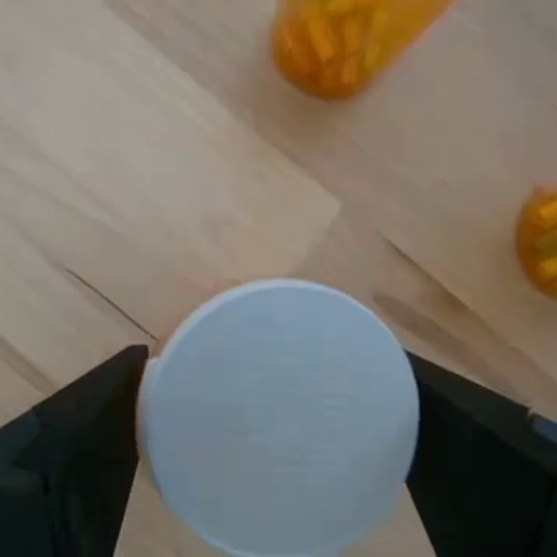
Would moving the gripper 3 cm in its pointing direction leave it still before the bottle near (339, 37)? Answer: Yep.
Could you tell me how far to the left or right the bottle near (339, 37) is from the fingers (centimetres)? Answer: Right by 2.1 cm.
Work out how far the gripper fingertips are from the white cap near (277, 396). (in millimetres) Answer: About 33 mm.
